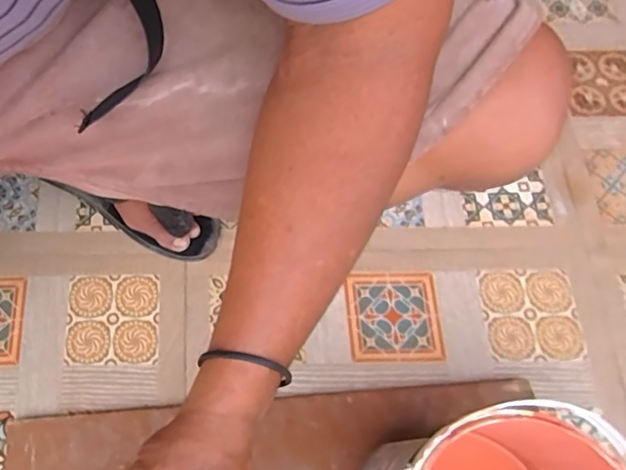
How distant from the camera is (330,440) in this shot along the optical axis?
57.1 centimetres

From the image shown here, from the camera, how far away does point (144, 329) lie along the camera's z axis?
1.927ft

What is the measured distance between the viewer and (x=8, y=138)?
368mm

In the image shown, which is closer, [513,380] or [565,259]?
[513,380]

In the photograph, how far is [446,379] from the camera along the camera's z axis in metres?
0.631

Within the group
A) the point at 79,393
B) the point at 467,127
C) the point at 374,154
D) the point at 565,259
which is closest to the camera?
the point at 374,154

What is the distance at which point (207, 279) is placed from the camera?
0.627 m

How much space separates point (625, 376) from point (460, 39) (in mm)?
508

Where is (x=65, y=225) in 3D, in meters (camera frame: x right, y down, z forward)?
(-0.315, -0.014, 0.617)

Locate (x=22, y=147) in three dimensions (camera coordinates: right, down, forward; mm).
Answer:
(-226, -69, 375)

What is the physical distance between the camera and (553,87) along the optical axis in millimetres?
351

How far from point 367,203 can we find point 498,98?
0.106m

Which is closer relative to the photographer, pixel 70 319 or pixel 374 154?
pixel 374 154

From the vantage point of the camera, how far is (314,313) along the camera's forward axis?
31.3 centimetres

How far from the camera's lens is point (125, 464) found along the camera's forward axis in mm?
512

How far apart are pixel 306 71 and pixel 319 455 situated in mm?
426

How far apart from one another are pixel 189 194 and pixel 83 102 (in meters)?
0.101

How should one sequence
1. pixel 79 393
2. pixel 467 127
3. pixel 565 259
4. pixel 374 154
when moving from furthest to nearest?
pixel 565 259 > pixel 79 393 > pixel 467 127 > pixel 374 154

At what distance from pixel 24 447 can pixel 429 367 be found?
46.8cm

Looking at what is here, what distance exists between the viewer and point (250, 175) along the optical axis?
30.9 cm

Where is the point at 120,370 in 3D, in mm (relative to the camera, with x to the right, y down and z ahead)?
(-223, 158, 562)

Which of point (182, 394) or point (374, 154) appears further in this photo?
point (182, 394)

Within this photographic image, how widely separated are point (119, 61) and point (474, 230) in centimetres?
51.1
